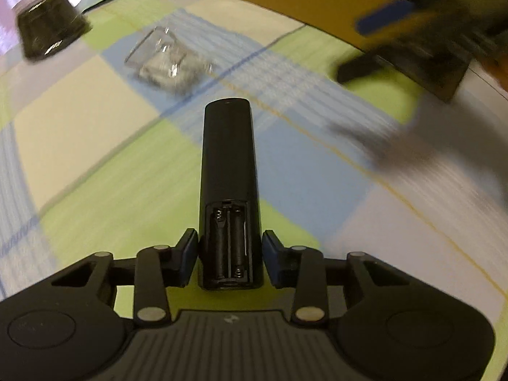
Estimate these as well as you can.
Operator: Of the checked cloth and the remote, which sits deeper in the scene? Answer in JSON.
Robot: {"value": "checked cloth"}
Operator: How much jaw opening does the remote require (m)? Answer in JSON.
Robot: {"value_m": 0.035}
